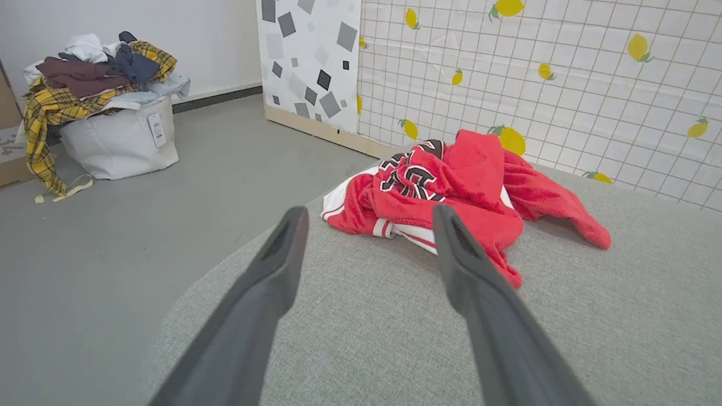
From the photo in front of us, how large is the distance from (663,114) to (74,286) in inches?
57.15

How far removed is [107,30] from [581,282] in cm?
178.5

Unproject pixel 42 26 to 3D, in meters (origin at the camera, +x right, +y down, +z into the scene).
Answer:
(-1.194, -0.658, 1.111)

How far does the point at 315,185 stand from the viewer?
112.4 centimetres

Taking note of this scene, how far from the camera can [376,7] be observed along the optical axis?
1.014 m

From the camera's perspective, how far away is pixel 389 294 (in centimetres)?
26.4

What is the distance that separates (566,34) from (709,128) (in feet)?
1.254

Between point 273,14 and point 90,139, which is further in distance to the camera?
point 273,14

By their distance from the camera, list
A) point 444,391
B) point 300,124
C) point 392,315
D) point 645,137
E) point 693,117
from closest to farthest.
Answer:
point 444,391 < point 392,315 < point 693,117 < point 645,137 < point 300,124

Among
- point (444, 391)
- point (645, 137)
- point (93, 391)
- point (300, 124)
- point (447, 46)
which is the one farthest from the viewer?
point (300, 124)

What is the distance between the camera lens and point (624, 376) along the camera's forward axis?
20.7 centimetres

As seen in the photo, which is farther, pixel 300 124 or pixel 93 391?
pixel 300 124

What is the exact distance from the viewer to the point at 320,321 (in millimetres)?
246

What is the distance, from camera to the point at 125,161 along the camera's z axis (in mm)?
1090

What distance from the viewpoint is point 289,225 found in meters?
0.099

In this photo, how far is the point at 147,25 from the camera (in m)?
1.380

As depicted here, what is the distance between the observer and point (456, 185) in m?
0.305

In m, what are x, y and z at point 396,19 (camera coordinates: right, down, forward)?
(0.112, -0.577, 0.994)

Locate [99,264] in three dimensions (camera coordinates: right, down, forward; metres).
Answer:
(-0.667, 0.157, 0.803)

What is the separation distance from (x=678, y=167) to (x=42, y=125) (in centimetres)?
172.1

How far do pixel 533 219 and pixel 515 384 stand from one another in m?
0.320

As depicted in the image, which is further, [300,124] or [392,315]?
[300,124]

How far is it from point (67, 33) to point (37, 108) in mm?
525
